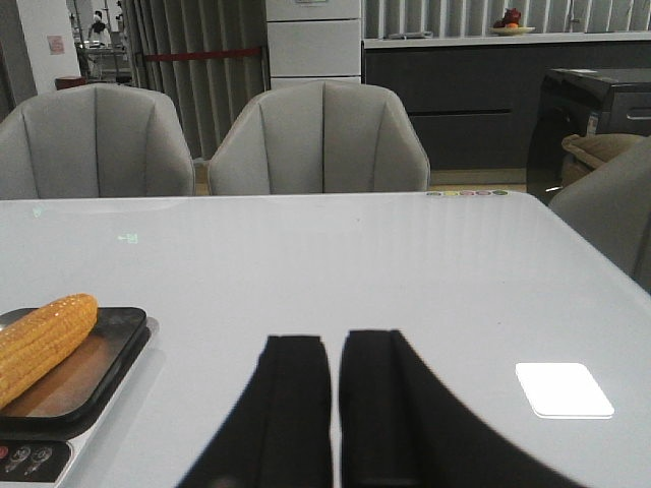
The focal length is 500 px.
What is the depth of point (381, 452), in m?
0.081
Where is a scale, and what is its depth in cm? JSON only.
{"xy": [51, 422], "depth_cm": 33.3}
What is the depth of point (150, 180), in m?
1.142
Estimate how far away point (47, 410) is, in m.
0.339
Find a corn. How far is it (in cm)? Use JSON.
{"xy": [46, 336], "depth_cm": 36.5}
